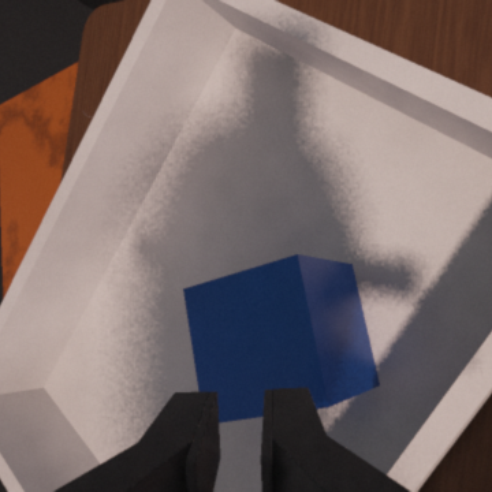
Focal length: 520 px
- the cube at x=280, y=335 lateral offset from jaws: 1 centimeter right
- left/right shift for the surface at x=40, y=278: 10 centimeters left
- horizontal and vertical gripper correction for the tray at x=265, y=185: 0 centimeters right; 6 centimeters up
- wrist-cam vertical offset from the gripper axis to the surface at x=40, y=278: 2 centimeters up
